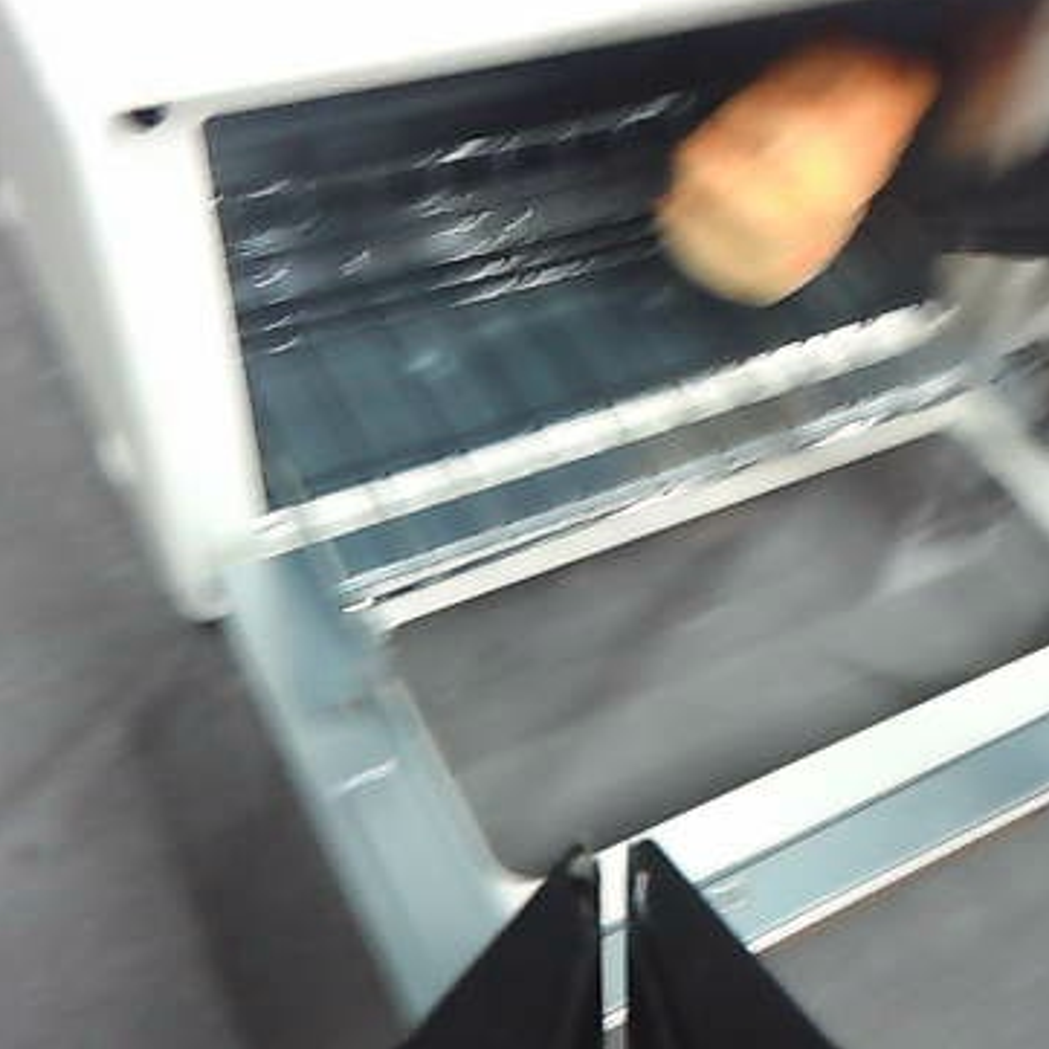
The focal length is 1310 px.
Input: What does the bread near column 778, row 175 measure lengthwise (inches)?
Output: around 3.4 inches
